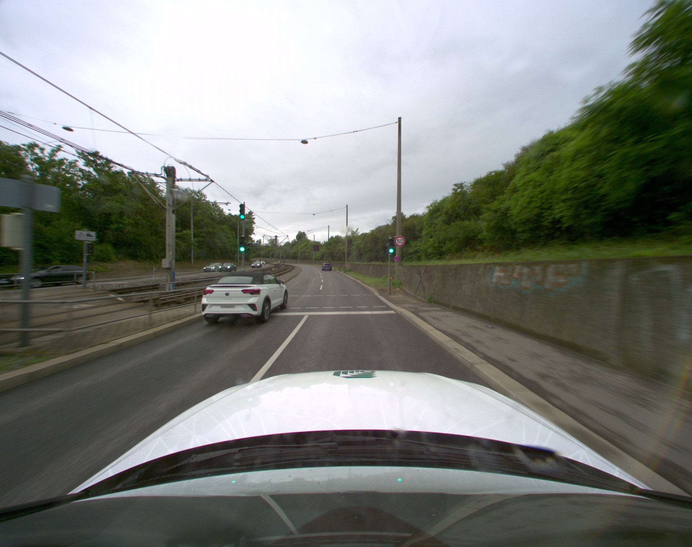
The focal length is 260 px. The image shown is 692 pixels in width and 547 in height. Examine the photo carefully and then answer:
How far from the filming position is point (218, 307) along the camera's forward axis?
6.34 metres

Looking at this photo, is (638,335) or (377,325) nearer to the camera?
(638,335)

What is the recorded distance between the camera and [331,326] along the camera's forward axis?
277 inches

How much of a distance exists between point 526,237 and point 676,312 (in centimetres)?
518

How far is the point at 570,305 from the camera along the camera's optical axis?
14.9 ft

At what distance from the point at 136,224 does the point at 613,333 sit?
39672mm

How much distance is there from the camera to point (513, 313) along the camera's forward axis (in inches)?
238

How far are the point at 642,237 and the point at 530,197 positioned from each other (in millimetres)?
2480

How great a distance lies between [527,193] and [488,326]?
3981 millimetres

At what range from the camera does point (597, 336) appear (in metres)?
4.02

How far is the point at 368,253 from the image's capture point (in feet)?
94.9

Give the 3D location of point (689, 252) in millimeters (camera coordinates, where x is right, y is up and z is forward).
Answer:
(4278, 245, 3267)

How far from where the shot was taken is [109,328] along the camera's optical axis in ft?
19.7

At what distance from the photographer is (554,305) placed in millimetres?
4881

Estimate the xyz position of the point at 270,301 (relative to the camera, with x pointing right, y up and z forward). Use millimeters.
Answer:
(-2566, -942, 8225)

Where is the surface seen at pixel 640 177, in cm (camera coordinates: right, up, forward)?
(560, 179, 500)

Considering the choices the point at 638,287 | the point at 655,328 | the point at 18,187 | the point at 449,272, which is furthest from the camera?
the point at 449,272

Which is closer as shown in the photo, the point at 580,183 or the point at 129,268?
the point at 580,183

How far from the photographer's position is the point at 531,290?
552cm

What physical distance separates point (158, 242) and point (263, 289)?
38723 millimetres

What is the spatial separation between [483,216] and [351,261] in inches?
1448

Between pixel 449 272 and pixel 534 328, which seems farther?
pixel 449 272

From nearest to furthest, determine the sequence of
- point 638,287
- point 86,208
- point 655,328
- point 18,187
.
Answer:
1. point 655,328
2. point 638,287
3. point 18,187
4. point 86,208
